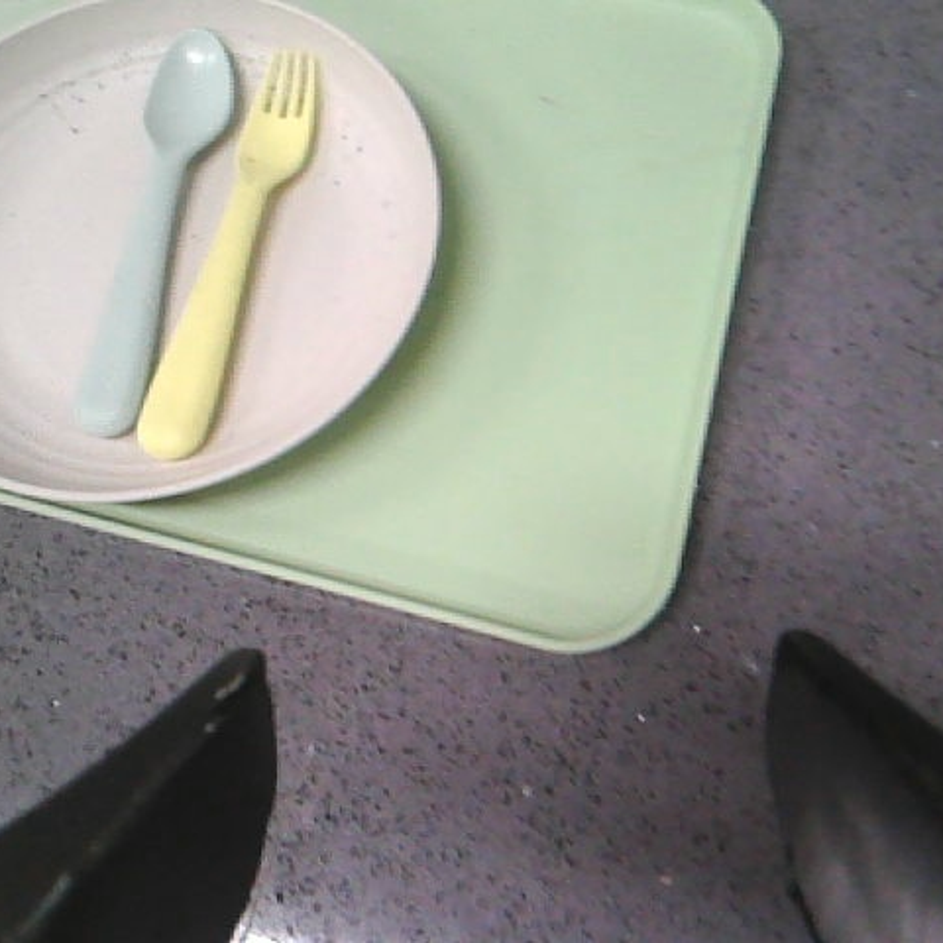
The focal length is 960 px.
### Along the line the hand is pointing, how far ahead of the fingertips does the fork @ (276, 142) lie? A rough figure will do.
Ignoring sideways offset, the fork @ (276, 142) is ahead of the fingertips along the tool axis by 11 in.

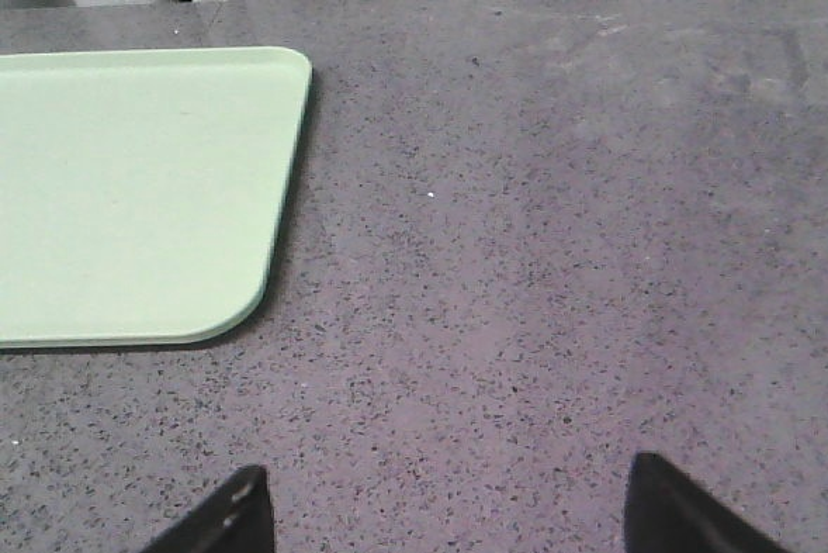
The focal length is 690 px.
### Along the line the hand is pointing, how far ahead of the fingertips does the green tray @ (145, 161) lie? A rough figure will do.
Ignoring sideways offset, the green tray @ (145, 161) is ahead of the fingertips along the tool axis by 13 in.

